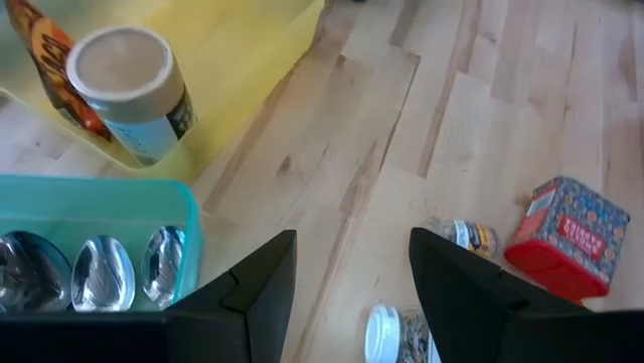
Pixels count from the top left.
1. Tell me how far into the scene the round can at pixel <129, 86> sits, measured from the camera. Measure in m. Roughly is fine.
The round can at pixel <129, 86> sits about 0.19 m away.
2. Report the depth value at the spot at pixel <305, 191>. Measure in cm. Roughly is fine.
29 cm, roughly.
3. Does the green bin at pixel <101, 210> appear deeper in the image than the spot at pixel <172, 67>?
yes
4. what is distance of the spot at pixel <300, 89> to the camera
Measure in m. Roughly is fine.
Roughly 0.34 m from the viewpoint.
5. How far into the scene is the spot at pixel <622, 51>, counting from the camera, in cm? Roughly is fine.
43 cm or so.
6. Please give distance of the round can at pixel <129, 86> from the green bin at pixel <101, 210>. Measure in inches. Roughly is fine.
That's roughly 4 in.
